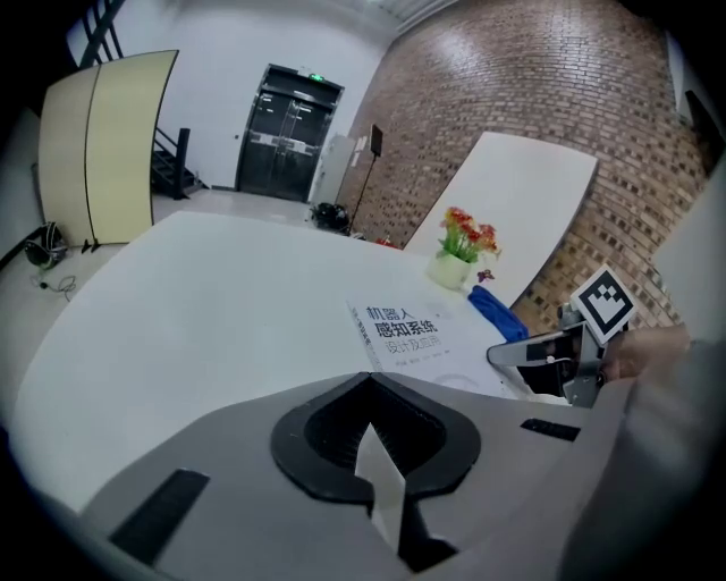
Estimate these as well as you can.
Along the optical axis, the spot at pixel <288, 192> is offset behind the spot at pixel <273, 387> by 3.9 m.
Along the optical axis, the spot at pixel <414, 167> is offset behind the book @ <403, 336> by 1.5 m.
Along the optical axis, the spot at pixel <354, 171> is offset behind the spot at pixel <271, 227> by 2.7 m.
Along the optical axis, the spot at pixel <263, 185> is offset behind the spot at pixel <221, 210> by 1.4 m.
The spot at pixel <271, 227> and the spot at pixel <273, 387> sit about 0.3 m from each other.
